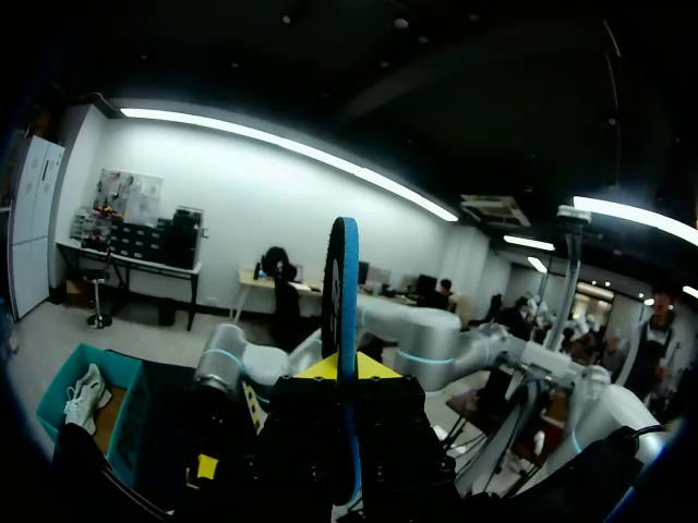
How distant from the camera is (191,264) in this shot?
7.037ft

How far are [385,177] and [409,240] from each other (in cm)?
149.8

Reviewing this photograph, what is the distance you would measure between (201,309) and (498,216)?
16.462ft

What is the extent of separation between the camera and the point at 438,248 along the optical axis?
473.7cm

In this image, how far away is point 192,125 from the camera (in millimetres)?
2108

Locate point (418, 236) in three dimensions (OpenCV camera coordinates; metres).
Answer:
(1.346, -0.601, 4.386)

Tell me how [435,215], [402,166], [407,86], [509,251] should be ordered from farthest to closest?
[509,251], [435,215], [402,166], [407,86]

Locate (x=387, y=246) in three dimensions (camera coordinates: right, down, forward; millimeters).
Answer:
(669, -367, 4045)

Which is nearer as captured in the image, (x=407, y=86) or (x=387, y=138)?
(x=407, y=86)

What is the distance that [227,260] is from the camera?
276.1 cm

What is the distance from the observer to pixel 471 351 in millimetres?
490

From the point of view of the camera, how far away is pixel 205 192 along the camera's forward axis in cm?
241.7

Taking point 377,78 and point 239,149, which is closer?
point 377,78

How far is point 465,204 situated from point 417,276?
69.73 inches

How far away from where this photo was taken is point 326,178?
3263 mm

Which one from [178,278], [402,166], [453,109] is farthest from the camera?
[402,166]

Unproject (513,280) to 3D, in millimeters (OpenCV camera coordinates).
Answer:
(5457, 439, 6311)

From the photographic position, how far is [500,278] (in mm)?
6388

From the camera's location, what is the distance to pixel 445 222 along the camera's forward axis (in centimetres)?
471.3

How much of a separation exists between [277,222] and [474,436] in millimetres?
3498

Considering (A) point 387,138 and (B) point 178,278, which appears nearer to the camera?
(B) point 178,278

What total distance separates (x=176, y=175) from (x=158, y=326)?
187.0 cm

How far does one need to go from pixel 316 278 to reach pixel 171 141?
299.0 centimetres
